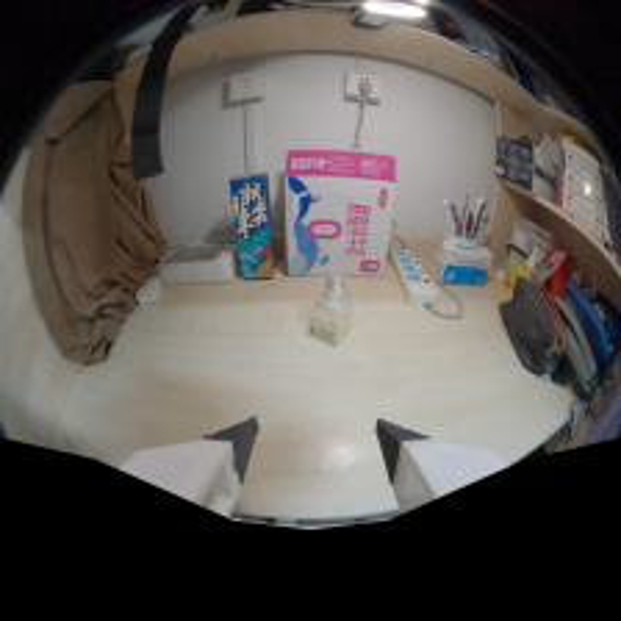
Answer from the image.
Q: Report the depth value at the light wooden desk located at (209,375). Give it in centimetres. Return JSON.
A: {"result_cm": 33.1}
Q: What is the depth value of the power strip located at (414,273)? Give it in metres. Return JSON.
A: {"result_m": 0.511}
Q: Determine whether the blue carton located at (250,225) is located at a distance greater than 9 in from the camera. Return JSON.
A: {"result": true}
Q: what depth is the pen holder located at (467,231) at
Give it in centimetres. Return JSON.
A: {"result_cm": 50.2}
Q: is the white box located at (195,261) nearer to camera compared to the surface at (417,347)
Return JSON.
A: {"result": false}
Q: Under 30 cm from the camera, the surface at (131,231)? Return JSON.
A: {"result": false}
